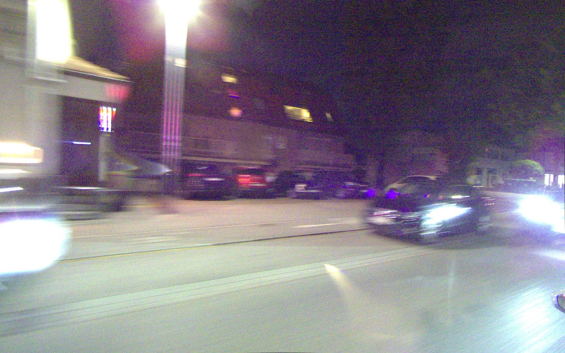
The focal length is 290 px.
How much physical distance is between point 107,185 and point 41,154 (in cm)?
156

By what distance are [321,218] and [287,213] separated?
4.16ft

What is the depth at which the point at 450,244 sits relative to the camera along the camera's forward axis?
668 cm

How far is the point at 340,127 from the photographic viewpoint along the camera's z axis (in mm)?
26823

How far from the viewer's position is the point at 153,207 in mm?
9144

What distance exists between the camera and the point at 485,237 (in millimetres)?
7547

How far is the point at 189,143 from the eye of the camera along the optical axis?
20236mm

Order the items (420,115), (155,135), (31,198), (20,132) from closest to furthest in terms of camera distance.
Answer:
1. (31,198)
2. (20,132)
3. (155,135)
4. (420,115)

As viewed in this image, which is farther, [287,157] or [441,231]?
[287,157]

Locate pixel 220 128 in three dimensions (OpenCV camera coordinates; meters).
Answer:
(-4.69, -3.55, 21.27)

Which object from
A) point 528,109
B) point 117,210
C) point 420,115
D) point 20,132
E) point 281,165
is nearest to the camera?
point 20,132

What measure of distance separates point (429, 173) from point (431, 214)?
17.9m

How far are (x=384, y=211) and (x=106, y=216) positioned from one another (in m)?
7.27

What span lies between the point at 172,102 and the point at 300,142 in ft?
56.8

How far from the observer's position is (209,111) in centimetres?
2021

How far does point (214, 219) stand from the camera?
8.14m

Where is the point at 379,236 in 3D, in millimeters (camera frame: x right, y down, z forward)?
(2322, 1369, 7068)

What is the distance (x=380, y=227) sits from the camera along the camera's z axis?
699cm

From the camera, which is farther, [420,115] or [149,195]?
[420,115]

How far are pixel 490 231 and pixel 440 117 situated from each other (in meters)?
14.5

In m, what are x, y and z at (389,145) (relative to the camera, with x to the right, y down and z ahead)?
(7.38, -2.21, 20.34)

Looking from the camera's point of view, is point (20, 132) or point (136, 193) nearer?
point (20, 132)

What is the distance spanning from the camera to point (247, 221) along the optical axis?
8214 millimetres
